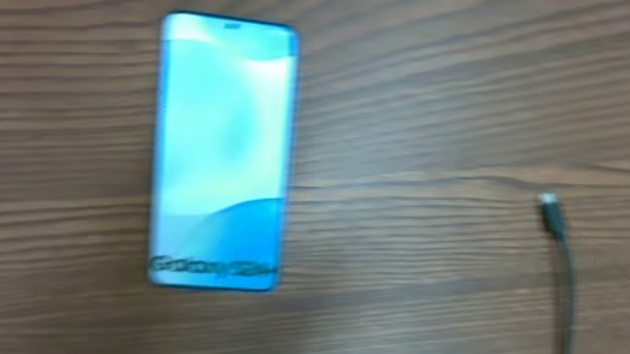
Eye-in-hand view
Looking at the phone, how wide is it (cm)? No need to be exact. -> 8 cm
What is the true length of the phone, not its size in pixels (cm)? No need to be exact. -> 16 cm
